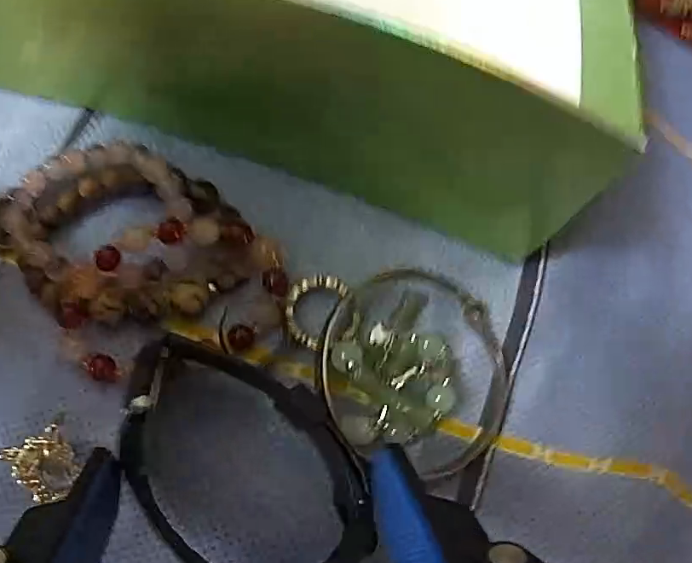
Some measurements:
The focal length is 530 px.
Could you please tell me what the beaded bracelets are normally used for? Wearing on the wrist as jewellery
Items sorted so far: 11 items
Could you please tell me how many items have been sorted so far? So far, 11 items have been sorted.
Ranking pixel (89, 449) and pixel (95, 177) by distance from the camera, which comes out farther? Pixel (95, 177)
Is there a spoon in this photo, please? No, there is no spoon in the photo.
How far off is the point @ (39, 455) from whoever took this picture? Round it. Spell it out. Twelve centimetres
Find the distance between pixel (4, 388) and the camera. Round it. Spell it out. Thirteen centimetres
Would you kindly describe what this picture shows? Beaded bracelets, a round bangle, a small gold-coloured ornament and a black band lie on a blue patterned fabric beside a green and white box, with the gripper's blue and black jaws at the bottom.
